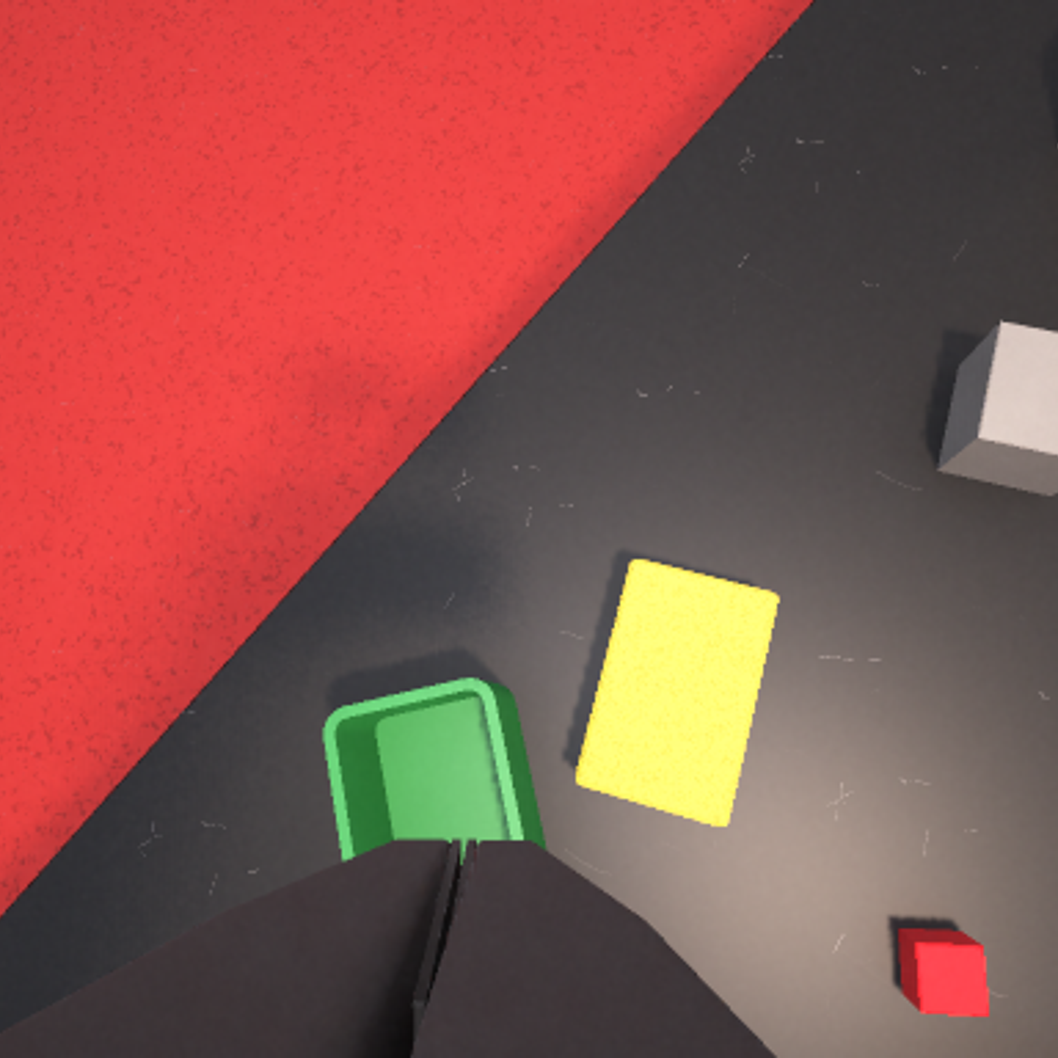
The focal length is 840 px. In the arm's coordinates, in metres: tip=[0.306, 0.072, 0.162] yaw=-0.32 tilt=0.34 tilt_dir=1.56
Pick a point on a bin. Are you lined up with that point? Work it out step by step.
Bin: pixel (431, 767)
Where the gripper would land: (585, 762)
Error right in the picture ≈ -0.069 m
Error up in the picture ≈ -0.004 m
Picture right, in the arm's axes = (cos(yaw), sin(yaw)) = (cos(-0.32), sin(-0.32)) = (0.949, -0.315)
Picture up, in the arm's axes = (-sin(yaw), cos(yaw)) = (0.315, 0.949)
Move = error right * picture right + error up * picture up = -0.069 * (0.949, -0.315) + (-0.004) * (0.315, 0.949) = (-0.067, 0.018) m
Target = tip + move = (0.306, 0.072) + (-0.067, 0.018) = (0.239, 0.090) m
Distance to move = sqrt((-0.067)^2 + 0.018^2) = 0.069 m
Lined up (within 0.02 m)? 0.069 >= 0.02, so no
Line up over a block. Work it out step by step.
Block: pixel (1034, 409)
Where the gripper would land: (585, 762)
Error right in the picture ≈ 0.177 m
Error up in the picture ≈ 0.138 m
Picture right, in the arm's axes = (cos(yaw), sin(yaw)) = (cos(-0.32), sin(-0.32)) = (0.949, -0.315)
Picture up, in the arm's axes = (-sin(yaw), cos(yaw)) = (0.315, 0.949)
Move = error right * picture right + error up * picture up = 0.177 * (0.949, -0.315) + 0.138 * (0.315, 0.949) = (0.211, 0.075) m
Target = tip + move = (0.306, 0.072) + (0.211, 0.075) = (0.517, 0.147) m
Distance to move = sqrt(0.211^2 + 0.075^2) = 0.224 m
Lined up before the move (within 0.02 m)? 0.224 >= 0.02, so no
